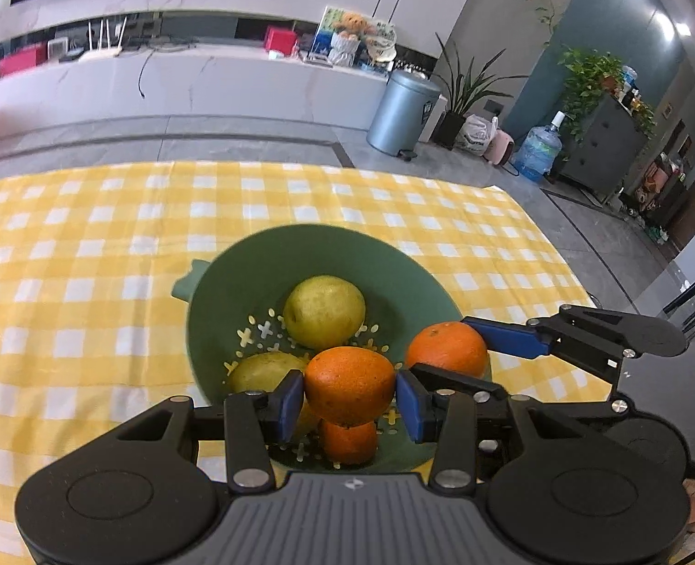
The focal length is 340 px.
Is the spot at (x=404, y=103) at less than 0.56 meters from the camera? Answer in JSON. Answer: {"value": false}
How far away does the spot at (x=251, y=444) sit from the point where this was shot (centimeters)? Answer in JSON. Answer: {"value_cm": 7.1}
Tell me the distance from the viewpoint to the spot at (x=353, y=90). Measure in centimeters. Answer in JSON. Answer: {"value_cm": 147.3}
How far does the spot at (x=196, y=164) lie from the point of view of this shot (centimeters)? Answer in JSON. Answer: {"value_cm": 41.3}
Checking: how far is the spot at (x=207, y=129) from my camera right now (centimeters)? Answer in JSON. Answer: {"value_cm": 127.2}
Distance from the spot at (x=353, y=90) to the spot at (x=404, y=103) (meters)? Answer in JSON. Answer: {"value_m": 0.266}
